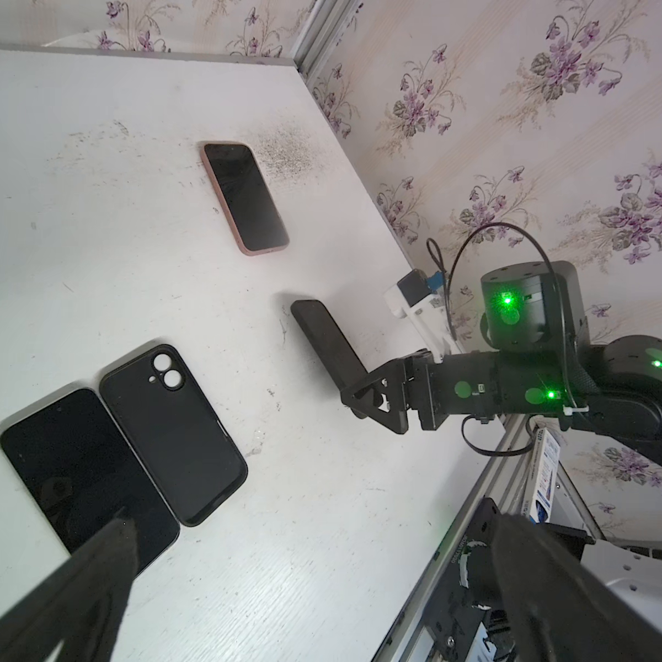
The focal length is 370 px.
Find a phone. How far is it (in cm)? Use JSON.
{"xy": [250, 212], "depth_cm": 47.9}
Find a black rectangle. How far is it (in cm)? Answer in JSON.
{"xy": [66, 449], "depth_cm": 29.7}
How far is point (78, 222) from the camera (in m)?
0.367
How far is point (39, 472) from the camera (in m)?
0.283
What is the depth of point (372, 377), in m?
0.368
